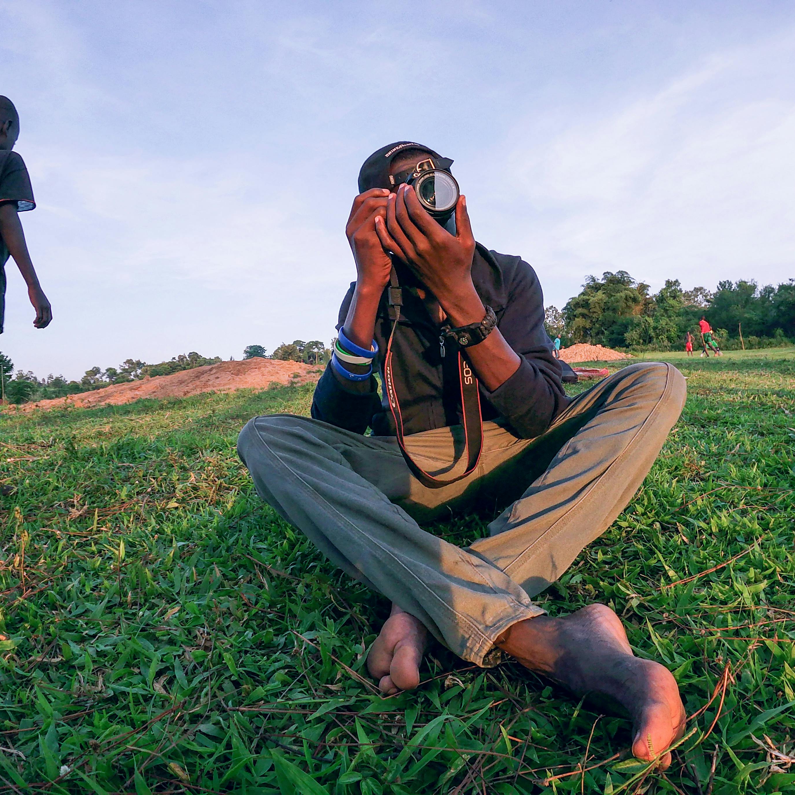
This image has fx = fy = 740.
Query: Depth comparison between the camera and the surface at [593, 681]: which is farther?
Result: camera
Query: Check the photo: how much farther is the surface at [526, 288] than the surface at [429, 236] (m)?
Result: 0.31
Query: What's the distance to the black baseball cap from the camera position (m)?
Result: 1.57
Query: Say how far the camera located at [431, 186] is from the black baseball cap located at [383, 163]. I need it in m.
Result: 0.30
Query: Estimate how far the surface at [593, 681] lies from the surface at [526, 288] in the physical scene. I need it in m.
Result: 0.91
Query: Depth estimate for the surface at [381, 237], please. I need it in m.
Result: 1.40
